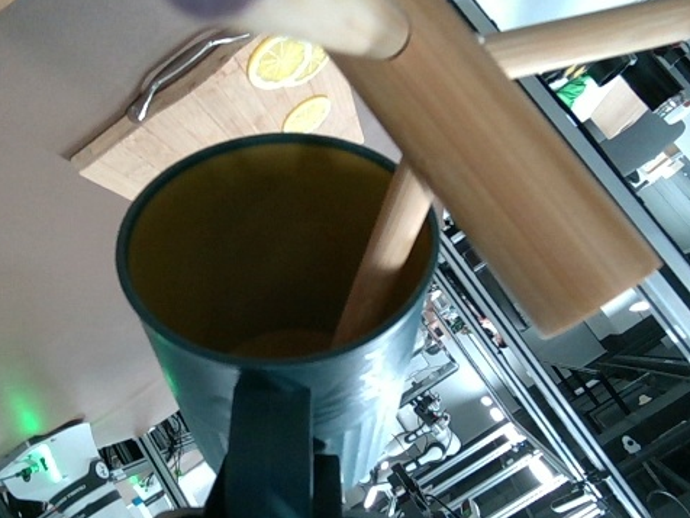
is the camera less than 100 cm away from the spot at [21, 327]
yes
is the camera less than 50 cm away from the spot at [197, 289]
yes
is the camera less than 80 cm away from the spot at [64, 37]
yes
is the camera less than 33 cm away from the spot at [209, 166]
yes
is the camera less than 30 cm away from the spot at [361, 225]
yes
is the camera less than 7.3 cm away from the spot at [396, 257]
no
